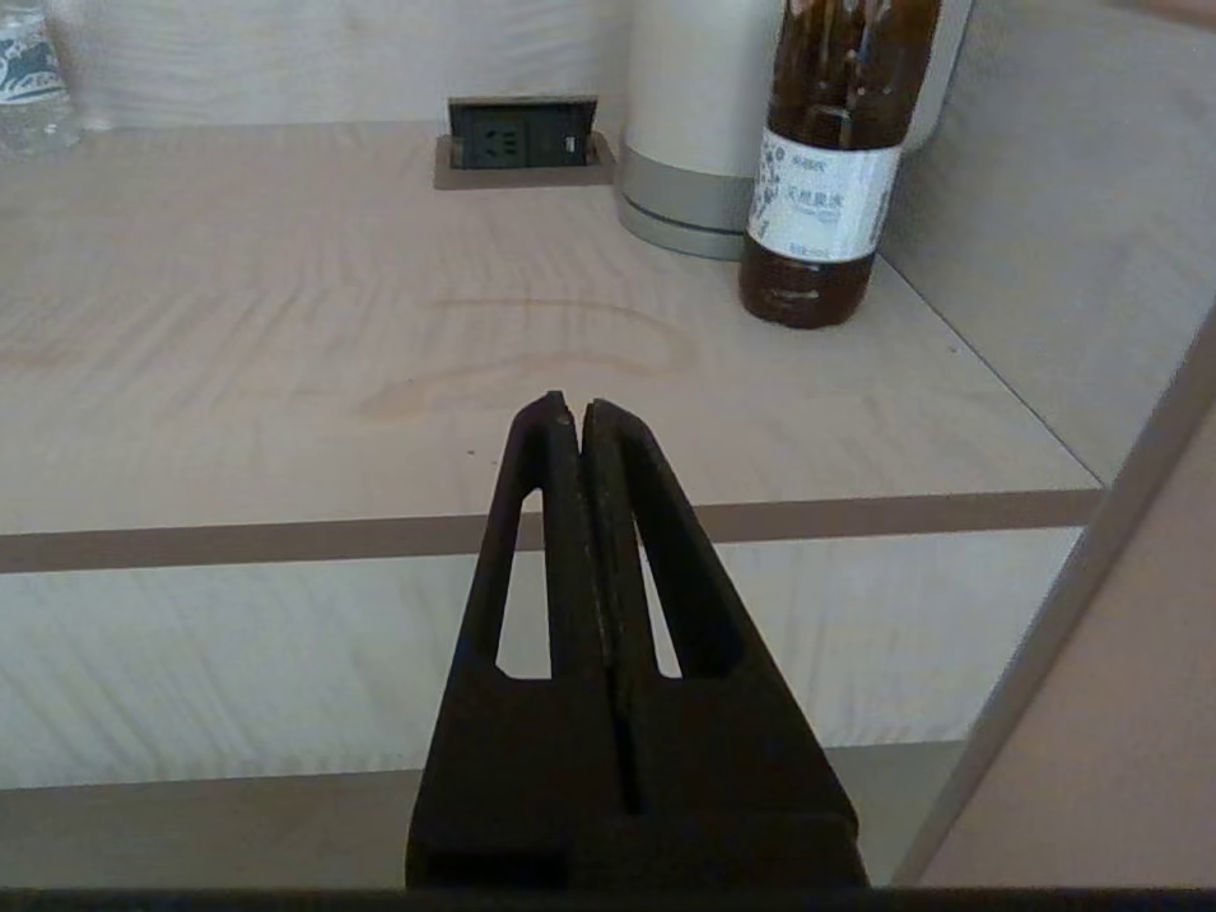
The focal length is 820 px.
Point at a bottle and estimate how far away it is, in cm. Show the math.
Position in the image: (853, 46)
Edges: (763, 141), (895, 170)
Apparent span = √((895 − 763)² + (170 − 141)²) = 135 px
Physical span ≈ 5.8 cm
Depth = focal length × physical span / apparent span = 820 × 5.8 / 135 = 35.2 cm
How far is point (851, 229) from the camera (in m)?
0.366
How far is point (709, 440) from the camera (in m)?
0.339
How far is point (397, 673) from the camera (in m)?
0.346
